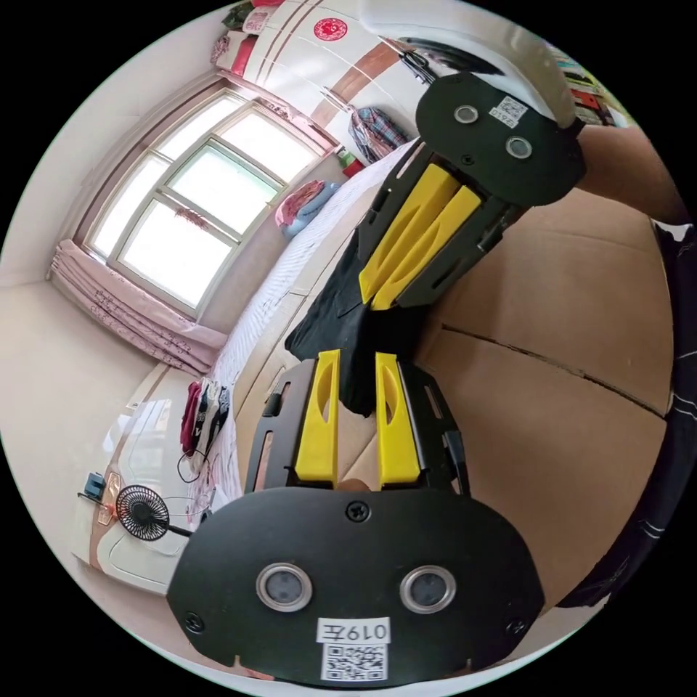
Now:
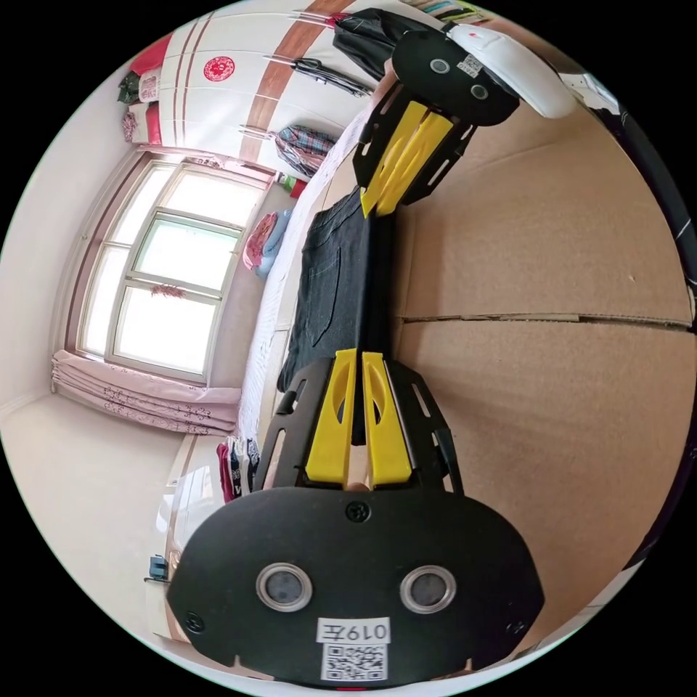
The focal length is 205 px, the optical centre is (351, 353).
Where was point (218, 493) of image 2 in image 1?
[173, 428]
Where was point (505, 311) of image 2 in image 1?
[532, 350]
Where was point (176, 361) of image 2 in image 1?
[174, 287]
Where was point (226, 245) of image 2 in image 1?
[264, 193]
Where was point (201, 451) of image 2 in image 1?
[169, 383]
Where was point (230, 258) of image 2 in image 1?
[263, 207]
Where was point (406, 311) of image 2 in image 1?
[447, 319]
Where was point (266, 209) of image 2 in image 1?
[316, 175]
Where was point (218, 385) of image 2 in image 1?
[208, 325]
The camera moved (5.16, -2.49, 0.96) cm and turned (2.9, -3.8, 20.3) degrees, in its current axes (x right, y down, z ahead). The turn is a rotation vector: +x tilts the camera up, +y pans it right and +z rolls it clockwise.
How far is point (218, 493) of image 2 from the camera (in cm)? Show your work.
Match in image 1: (173, 428)
Lens distortion: too large to triangulate
Depth by eye ≈ 114.5 cm
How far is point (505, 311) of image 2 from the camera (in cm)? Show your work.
Match in image 1: (532, 350)
Lens distortion: too large to triangulate
Depth by eye ≈ 13.0 cm
